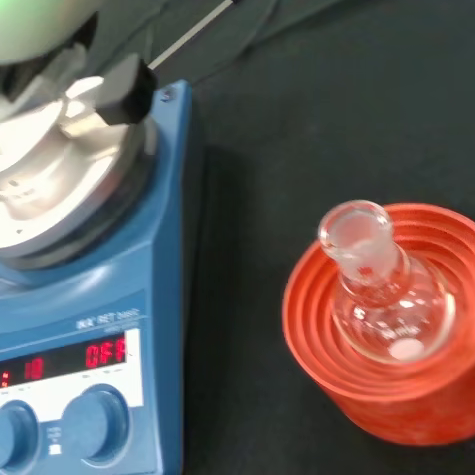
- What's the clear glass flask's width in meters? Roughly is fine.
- 0.04 m
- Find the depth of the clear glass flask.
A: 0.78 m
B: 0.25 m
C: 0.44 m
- B
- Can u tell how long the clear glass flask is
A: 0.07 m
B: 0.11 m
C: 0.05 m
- A
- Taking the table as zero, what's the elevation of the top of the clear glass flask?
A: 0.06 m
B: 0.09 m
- B
